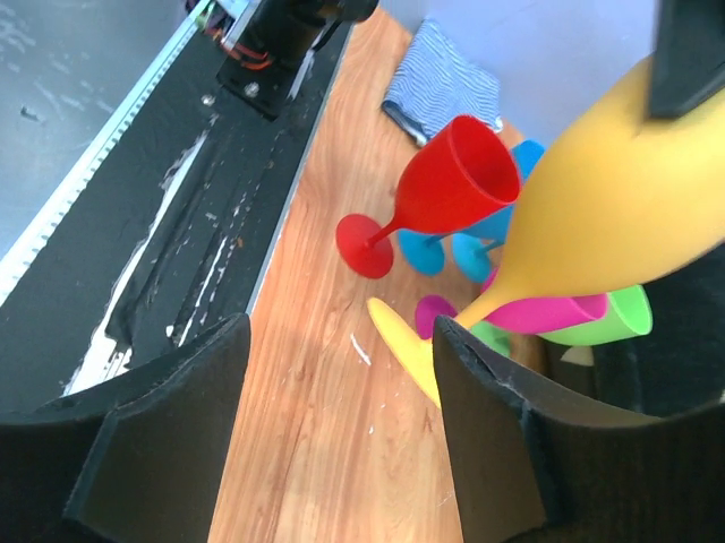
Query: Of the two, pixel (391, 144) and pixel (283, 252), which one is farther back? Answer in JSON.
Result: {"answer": "pixel (391, 144)"}
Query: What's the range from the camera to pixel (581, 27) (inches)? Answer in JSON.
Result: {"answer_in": 27.6}
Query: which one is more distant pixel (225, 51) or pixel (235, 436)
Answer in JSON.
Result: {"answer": "pixel (225, 51)"}
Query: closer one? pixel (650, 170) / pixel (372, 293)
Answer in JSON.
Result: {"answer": "pixel (650, 170)"}
